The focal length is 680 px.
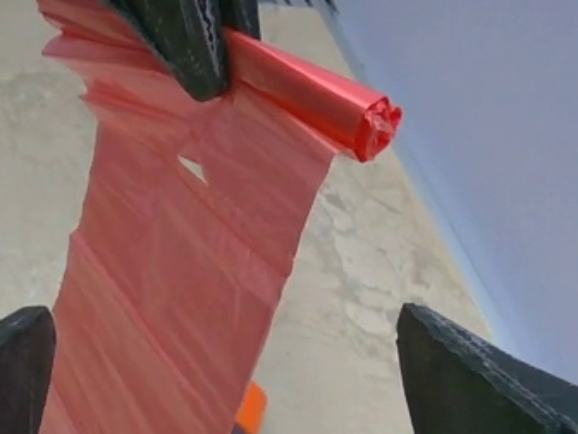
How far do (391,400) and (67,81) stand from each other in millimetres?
394

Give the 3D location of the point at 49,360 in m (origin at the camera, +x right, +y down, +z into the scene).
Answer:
(-0.051, 0.030, 0.138)

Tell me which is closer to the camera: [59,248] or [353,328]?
[59,248]

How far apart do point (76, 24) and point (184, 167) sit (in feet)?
0.180

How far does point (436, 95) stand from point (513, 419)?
64.7cm

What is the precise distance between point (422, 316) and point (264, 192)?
48 mm

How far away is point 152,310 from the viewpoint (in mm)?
190

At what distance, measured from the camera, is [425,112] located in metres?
0.725

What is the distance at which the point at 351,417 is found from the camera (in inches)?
20.09

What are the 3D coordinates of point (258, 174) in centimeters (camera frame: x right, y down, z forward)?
(-0.7, -1.0, 16.1)

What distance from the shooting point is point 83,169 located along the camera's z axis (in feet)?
1.817

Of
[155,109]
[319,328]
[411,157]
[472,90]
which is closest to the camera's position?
[155,109]

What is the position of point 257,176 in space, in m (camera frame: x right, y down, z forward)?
(-0.008, -0.009, 0.161)

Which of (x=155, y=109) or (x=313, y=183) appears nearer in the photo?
(x=313, y=183)

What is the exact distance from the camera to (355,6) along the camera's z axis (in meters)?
0.814

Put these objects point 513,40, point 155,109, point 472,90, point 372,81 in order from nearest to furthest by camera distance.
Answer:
point 155,109, point 513,40, point 472,90, point 372,81

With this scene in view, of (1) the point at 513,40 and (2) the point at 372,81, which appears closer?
(1) the point at 513,40

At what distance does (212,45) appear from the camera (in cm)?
15.6

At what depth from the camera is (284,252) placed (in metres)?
0.155

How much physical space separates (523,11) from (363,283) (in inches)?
10.77

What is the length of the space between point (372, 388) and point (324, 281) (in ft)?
0.319

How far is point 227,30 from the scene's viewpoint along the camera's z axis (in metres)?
0.159

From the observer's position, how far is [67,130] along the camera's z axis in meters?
0.573
